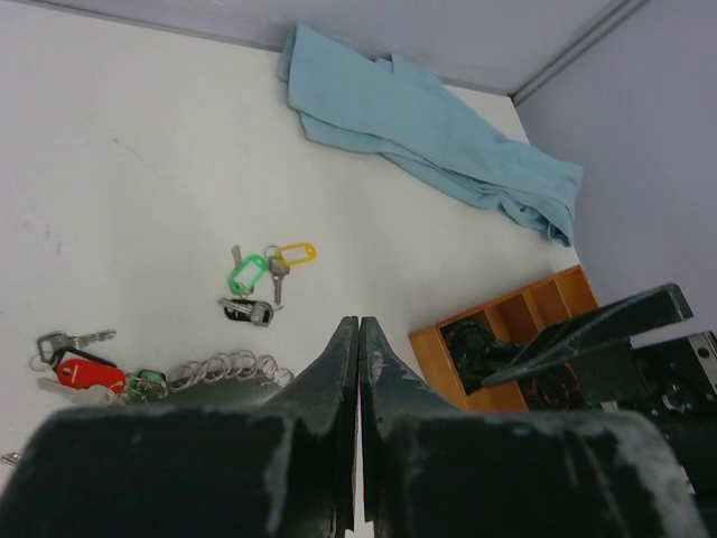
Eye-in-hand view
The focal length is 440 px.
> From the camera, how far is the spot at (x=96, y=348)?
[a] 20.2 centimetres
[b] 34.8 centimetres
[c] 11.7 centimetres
[b] 34.8 centimetres
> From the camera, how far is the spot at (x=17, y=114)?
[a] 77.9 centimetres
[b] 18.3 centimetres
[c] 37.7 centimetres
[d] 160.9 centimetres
[c] 37.7 centimetres
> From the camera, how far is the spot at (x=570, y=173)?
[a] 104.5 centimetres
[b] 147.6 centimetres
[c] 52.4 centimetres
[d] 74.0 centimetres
[d] 74.0 centimetres
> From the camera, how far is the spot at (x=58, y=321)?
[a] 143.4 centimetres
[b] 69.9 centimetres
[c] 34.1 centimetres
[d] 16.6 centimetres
[c] 34.1 centimetres
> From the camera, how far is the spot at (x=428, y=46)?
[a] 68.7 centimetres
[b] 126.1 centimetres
[a] 68.7 centimetres
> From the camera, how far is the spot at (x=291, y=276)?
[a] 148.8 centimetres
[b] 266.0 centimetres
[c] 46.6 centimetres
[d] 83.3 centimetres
[c] 46.6 centimetres
